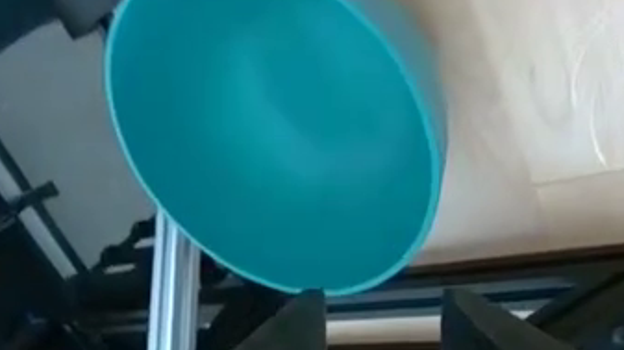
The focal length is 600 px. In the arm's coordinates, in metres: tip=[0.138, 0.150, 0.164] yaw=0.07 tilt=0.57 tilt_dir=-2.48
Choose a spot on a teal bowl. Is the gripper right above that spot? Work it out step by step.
Teal bowl: pixel (276, 102)
Where the gripper would land: (557, 16)
Gap right in the image ≈ -0.119 m
Gap up in the image ≈ -0.060 m
Image right, in the arm's axes = (cos(yaw), sin(yaw)) = (cos(0.07), sin(0.07)) = (0.998, 0.070)
Image up, in the arm's axes = (-sin(yaw), cos(yaw)) = (-0.070, 0.998)
Move = gap right × image right + gap up × image up = -0.119 × (0.998, 0.070) + (-0.060) × (-0.070, 0.998) = (-0.115, -0.068) m
Goal = tip + move = (0.138, 0.150) + (-0.115, -0.068) = (0.023, 0.082) m
Length of the move = √((-0.115)² + (-0.068)²) = 0.134 m
Lined up (within 0.02 m)? 0.134 ≥ 0.02, so no
